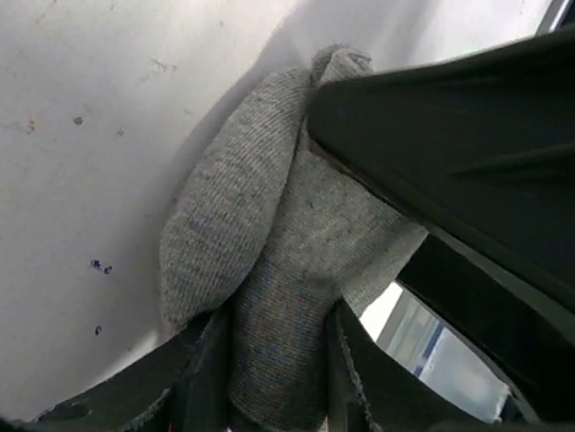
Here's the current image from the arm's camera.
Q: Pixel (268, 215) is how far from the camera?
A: 12.9 centimetres.
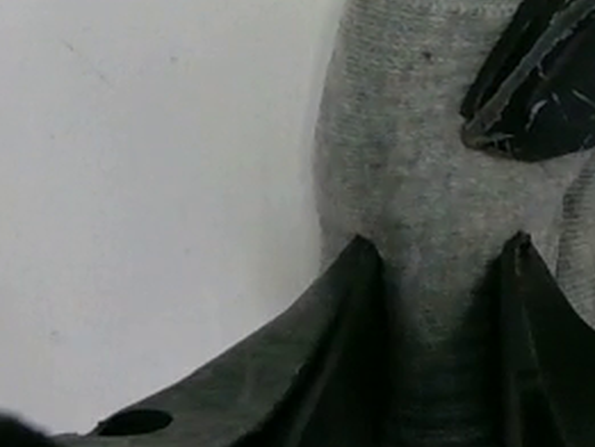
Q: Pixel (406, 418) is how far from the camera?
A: 13.9 centimetres.
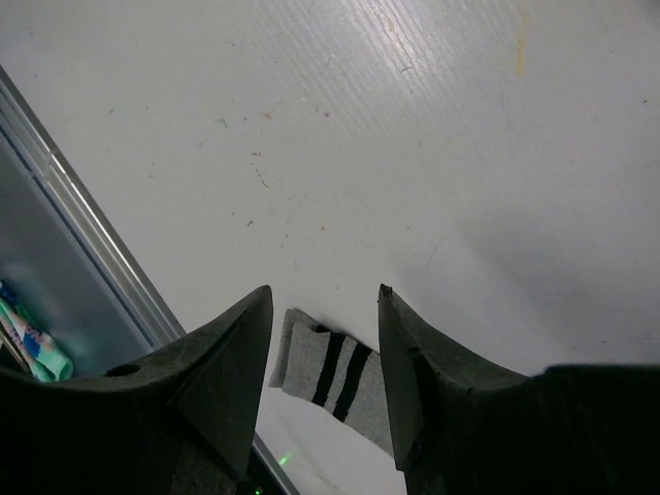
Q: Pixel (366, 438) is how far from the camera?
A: 31.0 centimetres.
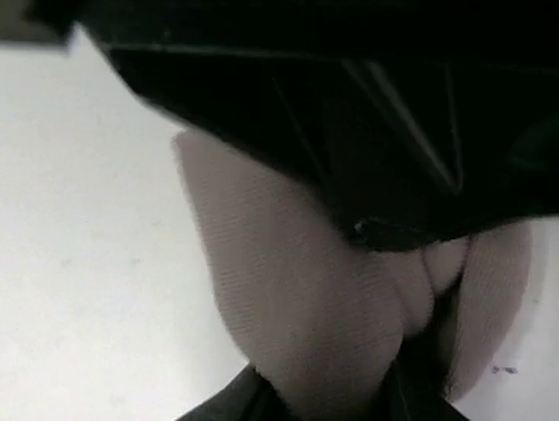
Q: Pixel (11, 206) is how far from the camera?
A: 17.5 centimetres.
